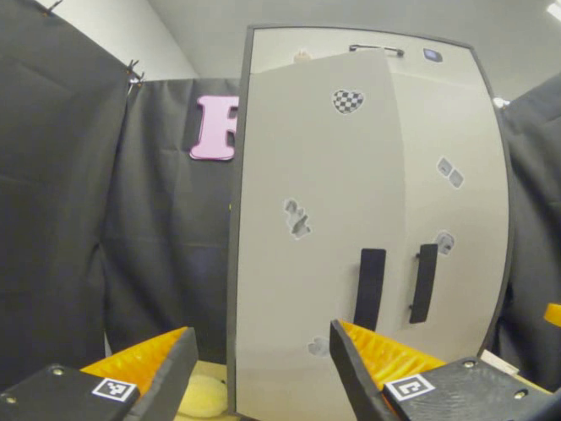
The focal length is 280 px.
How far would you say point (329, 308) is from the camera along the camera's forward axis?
394mm

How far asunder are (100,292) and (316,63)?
1.062 meters

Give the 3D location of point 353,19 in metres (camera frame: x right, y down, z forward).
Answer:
(0.668, -1.815, 1.684)

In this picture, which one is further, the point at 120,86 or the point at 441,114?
the point at 120,86

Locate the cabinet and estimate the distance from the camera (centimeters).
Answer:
(373, 238), 37.3 centimeters

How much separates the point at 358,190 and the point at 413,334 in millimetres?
340

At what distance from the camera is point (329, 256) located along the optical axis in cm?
39.8

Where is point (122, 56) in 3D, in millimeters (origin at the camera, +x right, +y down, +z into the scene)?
(-1037, -1149, 1282)

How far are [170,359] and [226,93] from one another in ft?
3.920

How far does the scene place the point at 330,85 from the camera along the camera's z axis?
40.9 centimetres

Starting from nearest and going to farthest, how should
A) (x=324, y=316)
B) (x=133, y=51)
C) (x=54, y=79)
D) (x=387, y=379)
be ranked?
(x=387, y=379), (x=324, y=316), (x=54, y=79), (x=133, y=51)

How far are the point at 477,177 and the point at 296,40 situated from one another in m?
0.493

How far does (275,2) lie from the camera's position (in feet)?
5.093

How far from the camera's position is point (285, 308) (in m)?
0.416

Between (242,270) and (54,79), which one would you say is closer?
(242,270)

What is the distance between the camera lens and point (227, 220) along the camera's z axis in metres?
0.980

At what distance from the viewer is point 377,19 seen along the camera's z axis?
1.639 meters

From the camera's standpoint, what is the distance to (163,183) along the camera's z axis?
0.974 m
